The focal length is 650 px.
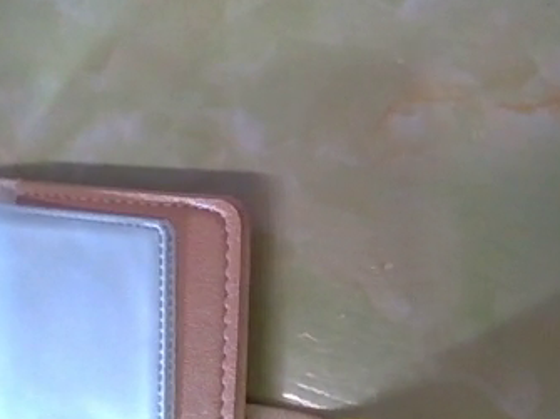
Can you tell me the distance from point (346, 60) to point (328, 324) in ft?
0.160

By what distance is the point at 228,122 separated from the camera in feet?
0.422

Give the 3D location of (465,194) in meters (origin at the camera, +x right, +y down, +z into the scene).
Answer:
(0.031, -0.003, 0.109)

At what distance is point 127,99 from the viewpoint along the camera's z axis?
5.49 inches

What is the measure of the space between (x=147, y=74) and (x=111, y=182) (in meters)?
0.025

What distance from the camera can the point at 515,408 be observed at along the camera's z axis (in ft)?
0.354

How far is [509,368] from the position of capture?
0.353 ft

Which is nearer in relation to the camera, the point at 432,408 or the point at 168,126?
the point at 432,408

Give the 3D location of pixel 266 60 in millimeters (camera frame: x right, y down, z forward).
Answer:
(-2, -28, 124)

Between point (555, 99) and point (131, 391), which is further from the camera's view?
point (131, 391)

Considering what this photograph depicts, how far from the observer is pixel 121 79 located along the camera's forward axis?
0.459 ft

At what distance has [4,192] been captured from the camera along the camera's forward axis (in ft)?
0.497

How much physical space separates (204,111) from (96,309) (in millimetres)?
47

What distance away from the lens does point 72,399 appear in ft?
0.465

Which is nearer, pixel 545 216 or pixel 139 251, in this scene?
pixel 545 216

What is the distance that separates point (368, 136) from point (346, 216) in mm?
15

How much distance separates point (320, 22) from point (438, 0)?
2.2 centimetres

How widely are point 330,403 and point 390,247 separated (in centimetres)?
3.3

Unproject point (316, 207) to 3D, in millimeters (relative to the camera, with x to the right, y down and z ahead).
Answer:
(7, 0, 121)

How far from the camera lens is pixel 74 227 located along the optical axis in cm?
13.7

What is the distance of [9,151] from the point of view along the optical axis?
0.515ft
